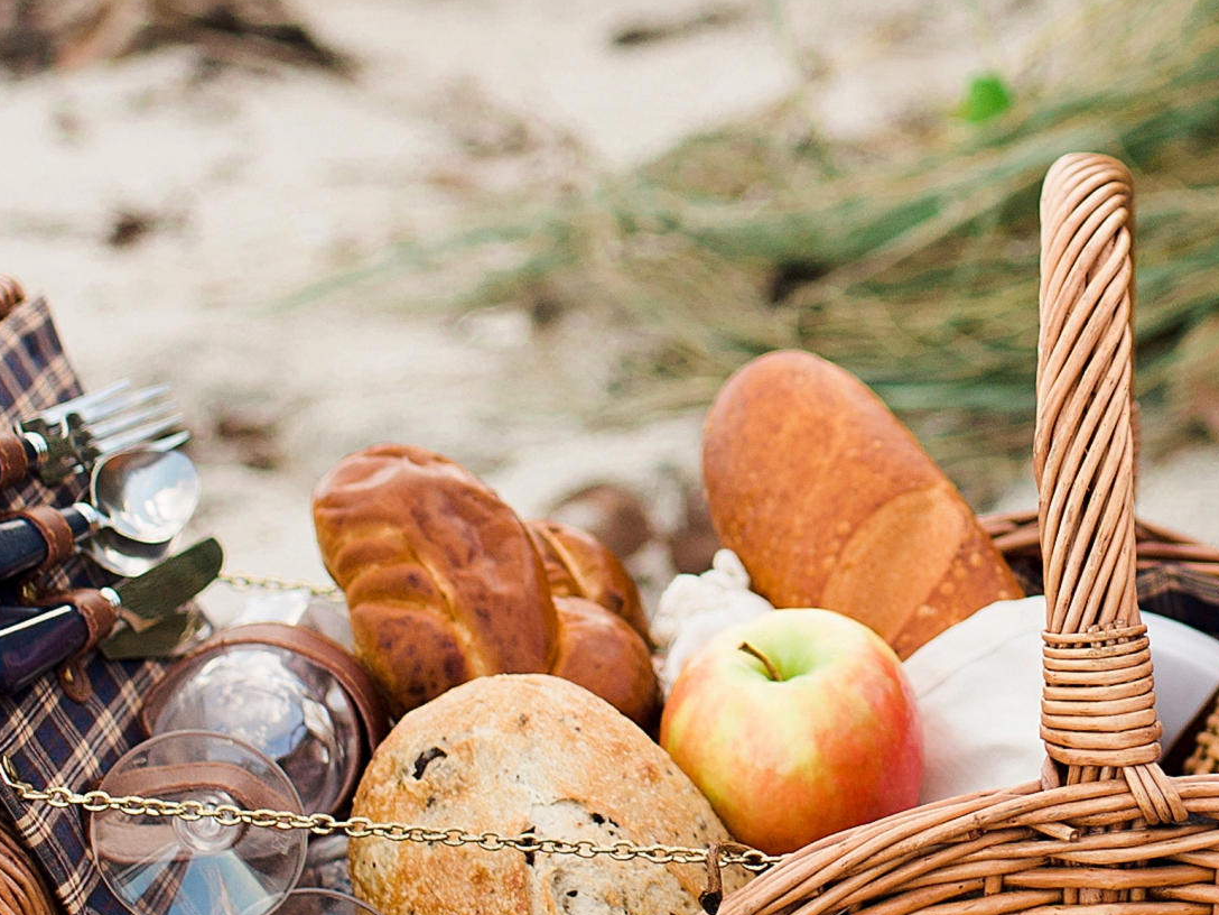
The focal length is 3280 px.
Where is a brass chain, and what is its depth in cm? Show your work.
Position in the image: (378, 825)
Edges: (6, 793), (773, 858)
Size in the image = √((773 - 6)² + (858 - 793)²) = 770 px
Real size ≈ 21.0 cm
Depth = focal length × real size / size in the image = 3280 × 21.0 / 770 = 89.5 cm
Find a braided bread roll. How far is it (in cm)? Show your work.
Position in the image: (474, 588)
Edges: (317, 502), (660, 689)
Size in the image = √((660 - 317)² + (689 - 502)²) = 391 px
Real size ≈ 12.3 cm
Depth = focal length × real size / size in the image = 3280 × 12.3 / 391 = 103.2 cm
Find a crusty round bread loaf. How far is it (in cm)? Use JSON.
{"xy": [503, 898], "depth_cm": 93.7}
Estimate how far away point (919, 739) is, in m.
1.029
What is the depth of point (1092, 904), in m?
0.886
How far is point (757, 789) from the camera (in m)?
0.978
